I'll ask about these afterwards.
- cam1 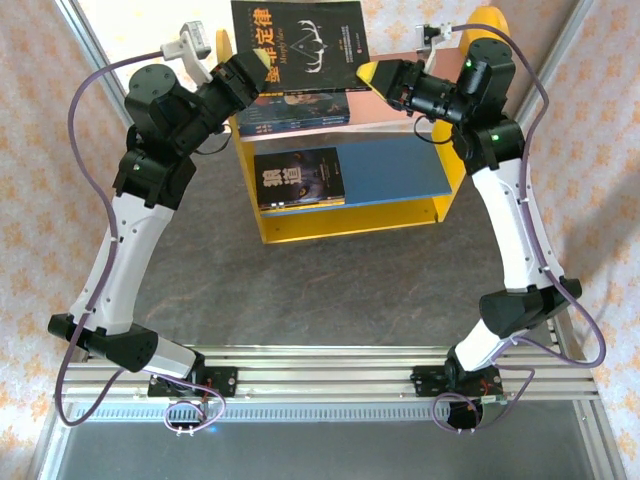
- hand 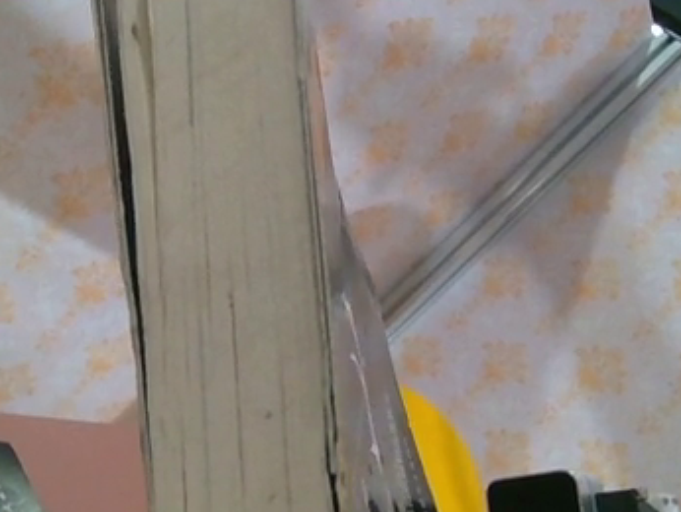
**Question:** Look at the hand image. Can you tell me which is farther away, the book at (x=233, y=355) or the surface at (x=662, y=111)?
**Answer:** the surface at (x=662, y=111)

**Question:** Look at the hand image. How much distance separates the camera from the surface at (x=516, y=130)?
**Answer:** 82.0 cm

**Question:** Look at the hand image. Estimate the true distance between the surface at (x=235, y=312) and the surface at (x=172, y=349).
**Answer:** 0.6 cm

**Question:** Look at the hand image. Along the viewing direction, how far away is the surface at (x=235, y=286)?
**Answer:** 6.0 cm

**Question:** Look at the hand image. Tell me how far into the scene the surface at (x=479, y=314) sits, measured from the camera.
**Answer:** 85.7 cm

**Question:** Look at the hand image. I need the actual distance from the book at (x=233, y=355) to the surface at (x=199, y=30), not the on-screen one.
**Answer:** 2.7 cm

